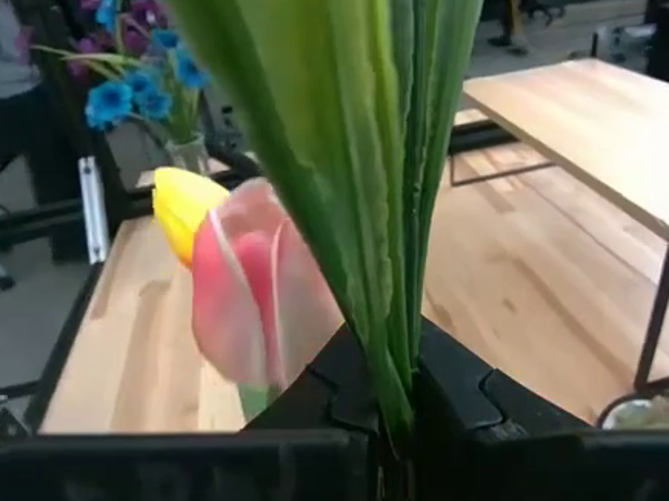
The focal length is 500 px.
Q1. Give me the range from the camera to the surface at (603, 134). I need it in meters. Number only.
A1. 0.456

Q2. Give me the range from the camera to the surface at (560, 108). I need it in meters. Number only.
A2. 0.523

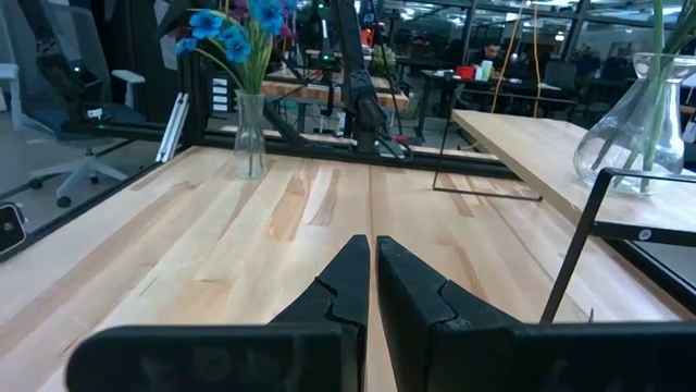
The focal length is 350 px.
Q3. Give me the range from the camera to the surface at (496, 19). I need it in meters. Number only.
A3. 4.343

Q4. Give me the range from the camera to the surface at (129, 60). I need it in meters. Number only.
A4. 2.890

